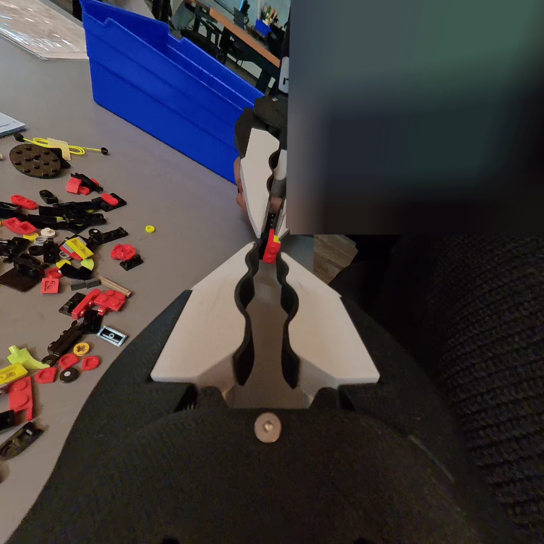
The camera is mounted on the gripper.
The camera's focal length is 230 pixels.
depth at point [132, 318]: 16.9 cm
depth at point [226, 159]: 34.9 cm
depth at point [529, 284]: 11.6 cm
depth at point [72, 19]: 47.1 cm
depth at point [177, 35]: 346.7 cm
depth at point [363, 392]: 6.1 cm
